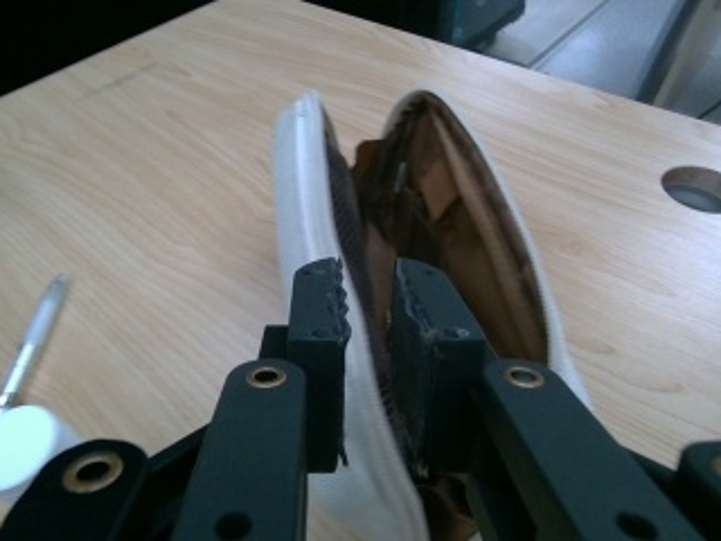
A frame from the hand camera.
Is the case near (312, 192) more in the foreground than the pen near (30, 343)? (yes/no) yes
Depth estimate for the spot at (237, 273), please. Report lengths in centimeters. about 30cm
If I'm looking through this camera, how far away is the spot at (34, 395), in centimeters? about 25cm
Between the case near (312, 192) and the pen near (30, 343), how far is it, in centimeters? about 20cm
